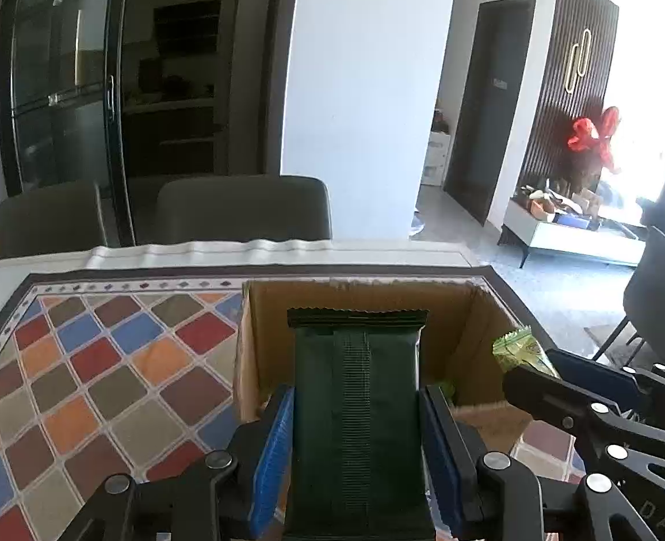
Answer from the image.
[INFO] distance from camera to the chequered tablecloth located at column 90, row 391: 34.8 cm
[INFO] range to the surface at column 416, row 42: 115.2 cm
[INFO] less depth (the dark green packet located at column 358, row 431 vs the surface at column 172, row 277): the dark green packet located at column 358, row 431
[INFO] farther item, the surface at column 95, row 87 vs the surface at column 398, row 229: the surface at column 95, row 87
[INFO] depth reading for the surface at column 466, row 380: 35.4 cm
[INFO] depth to the surface at column 553, row 122: 205.9 cm
